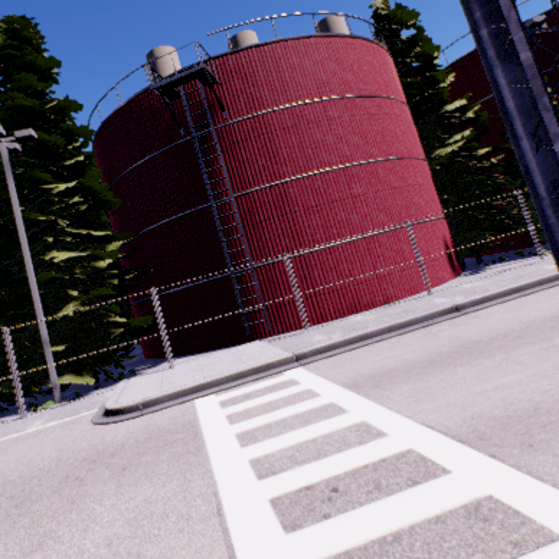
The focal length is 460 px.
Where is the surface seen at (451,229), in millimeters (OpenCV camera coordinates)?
(9161, -2842, 25977)

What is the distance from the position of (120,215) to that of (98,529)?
1894cm

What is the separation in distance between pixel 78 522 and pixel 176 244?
48.8ft

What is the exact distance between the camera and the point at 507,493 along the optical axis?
4723 mm

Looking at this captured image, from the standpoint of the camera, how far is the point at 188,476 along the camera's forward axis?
7.00m

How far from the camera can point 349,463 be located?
242 inches

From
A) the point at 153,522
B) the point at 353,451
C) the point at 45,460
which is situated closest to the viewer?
the point at 153,522

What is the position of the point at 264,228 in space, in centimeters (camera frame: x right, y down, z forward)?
(-69, -221, 1916)

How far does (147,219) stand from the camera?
20985 millimetres

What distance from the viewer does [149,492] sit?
6.77 meters

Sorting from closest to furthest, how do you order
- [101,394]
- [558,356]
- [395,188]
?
[558,356] < [101,394] < [395,188]

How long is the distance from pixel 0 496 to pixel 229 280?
1231 cm

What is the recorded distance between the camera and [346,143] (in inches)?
786

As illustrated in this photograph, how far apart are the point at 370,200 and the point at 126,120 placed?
1201 centimetres

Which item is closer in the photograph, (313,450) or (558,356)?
(313,450)

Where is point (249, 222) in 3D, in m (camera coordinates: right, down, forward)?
(-1.29, -2.46, 19.20)

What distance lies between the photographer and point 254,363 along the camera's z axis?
13.3 metres

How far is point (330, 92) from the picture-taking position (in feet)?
65.4

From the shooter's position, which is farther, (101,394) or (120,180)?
(120,180)

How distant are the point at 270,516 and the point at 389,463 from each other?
1.56 m

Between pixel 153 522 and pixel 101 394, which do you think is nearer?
pixel 153 522

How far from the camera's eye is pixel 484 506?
460 cm

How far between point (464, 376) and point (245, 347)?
9681 millimetres
